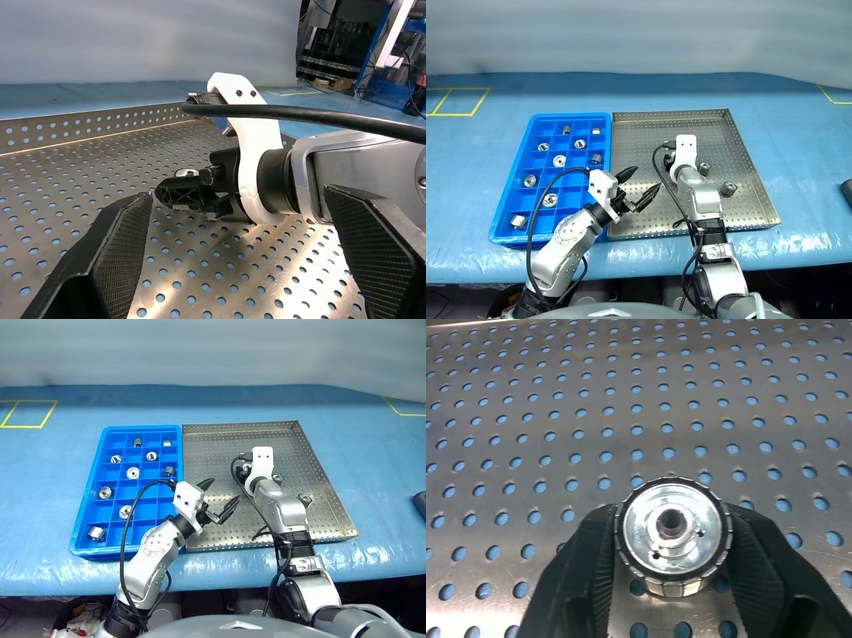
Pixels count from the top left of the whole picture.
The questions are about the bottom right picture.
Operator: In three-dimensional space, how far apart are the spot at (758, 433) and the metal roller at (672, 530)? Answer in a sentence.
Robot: The 3D distance between the spot at (758, 433) and the metal roller at (672, 530) comes to 9.1 cm.
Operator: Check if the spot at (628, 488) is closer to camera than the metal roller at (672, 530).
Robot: no
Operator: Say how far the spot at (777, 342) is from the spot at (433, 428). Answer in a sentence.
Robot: The distance from the spot at (777, 342) to the spot at (433, 428) is 23.3 cm.
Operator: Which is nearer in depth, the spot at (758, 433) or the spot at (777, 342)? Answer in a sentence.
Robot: Looking at the spot at (758, 433) and the spot at (777, 342), the camera sits closer to the spot at (758, 433).
